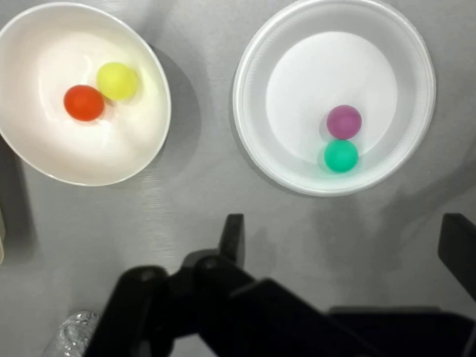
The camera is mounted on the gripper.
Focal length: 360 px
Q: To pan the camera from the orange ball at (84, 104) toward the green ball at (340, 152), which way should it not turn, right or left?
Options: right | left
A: left
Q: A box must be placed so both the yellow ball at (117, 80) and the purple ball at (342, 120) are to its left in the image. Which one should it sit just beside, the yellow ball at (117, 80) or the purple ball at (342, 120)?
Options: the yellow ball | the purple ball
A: the purple ball
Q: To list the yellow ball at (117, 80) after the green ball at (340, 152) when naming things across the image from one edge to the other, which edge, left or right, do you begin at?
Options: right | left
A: right
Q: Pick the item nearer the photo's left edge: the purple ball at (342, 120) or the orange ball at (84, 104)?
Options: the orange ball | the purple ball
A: the orange ball
